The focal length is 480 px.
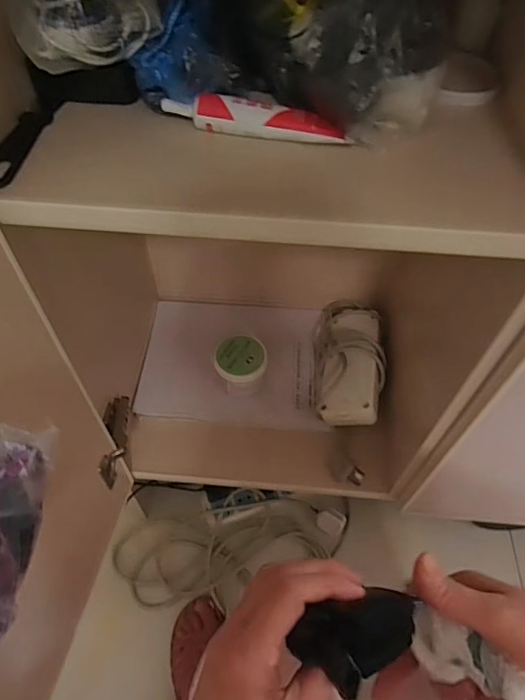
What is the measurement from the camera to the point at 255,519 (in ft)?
2.69

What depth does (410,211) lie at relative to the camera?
1.159 ft

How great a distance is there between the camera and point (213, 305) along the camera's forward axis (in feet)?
2.57

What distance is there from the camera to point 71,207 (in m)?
0.30

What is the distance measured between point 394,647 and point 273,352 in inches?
21.18

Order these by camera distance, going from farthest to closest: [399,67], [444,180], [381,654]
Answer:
[444,180], [399,67], [381,654]

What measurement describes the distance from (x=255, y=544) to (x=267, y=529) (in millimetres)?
32

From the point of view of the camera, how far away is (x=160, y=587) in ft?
2.52

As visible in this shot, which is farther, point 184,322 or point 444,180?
point 184,322

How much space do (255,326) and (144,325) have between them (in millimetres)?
179

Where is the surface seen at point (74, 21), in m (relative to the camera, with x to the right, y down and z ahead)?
(-0.126, -0.221, 0.319)

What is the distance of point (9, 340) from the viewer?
1.135 feet

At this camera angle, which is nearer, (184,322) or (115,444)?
(115,444)

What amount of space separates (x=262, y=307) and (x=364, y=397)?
244 millimetres

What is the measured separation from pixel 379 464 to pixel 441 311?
0.904 feet

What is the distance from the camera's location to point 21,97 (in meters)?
0.36

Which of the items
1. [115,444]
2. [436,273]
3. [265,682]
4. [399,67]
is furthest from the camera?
[436,273]

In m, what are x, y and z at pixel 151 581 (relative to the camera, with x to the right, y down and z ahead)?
(-0.180, 0.375, 0.770)

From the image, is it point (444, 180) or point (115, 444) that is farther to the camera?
point (115, 444)

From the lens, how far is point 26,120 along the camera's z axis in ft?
1.17

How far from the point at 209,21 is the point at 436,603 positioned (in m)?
0.42

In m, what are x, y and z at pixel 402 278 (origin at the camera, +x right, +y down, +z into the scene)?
(0.223, -0.114, 0.760)

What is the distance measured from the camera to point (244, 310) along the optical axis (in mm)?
792
